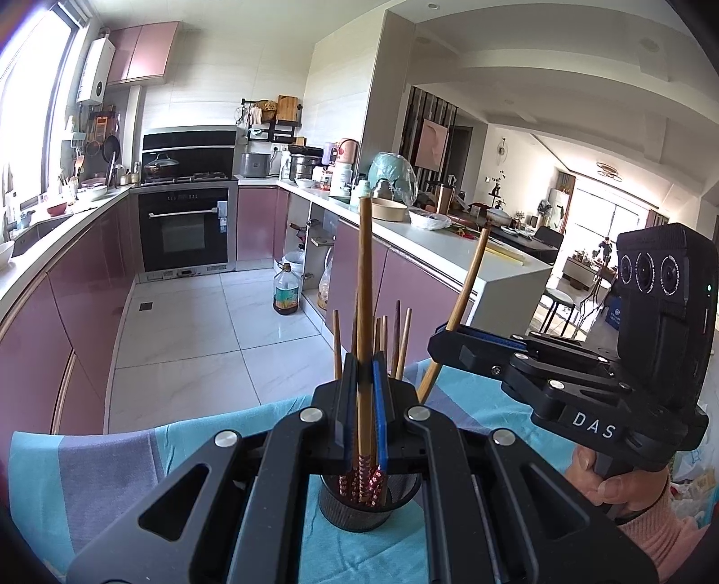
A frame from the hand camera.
Query: How far away does pixel (241, 319) sit from the point where this was shot?
Result: Looks like 1.70 meters.
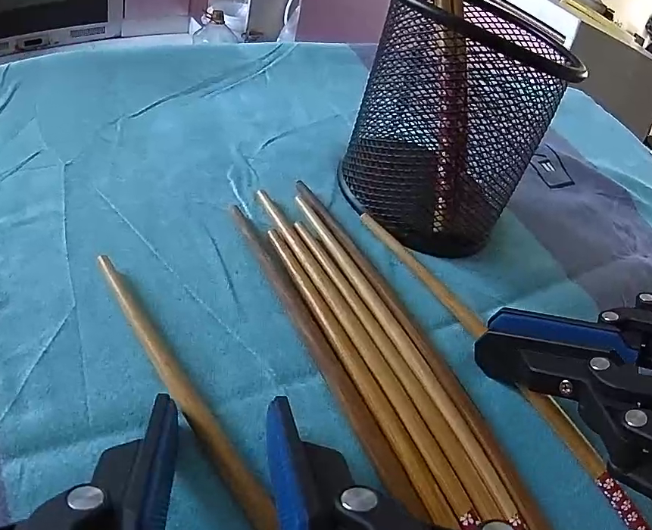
Query: How far away does pixel (163, 279) sit from the point where this was shot?
Result: Looks like 0.15 meters.
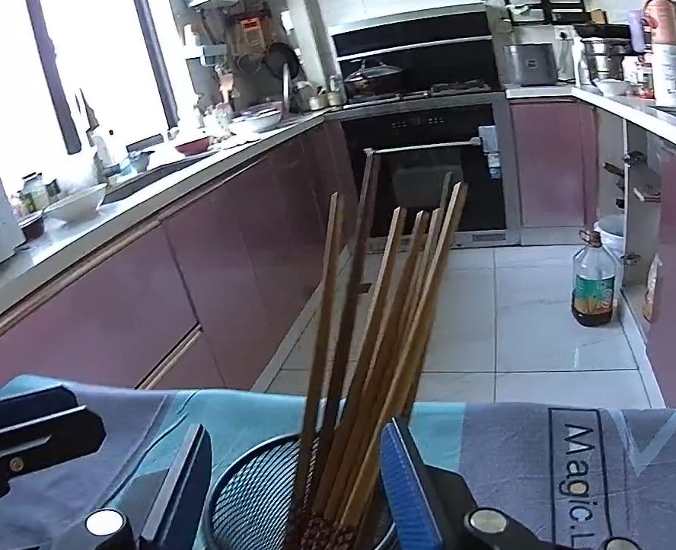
Query: How far away does pixel (326, 55) sit from the point where this was shot?
Result: Looks like 2.57 meters.
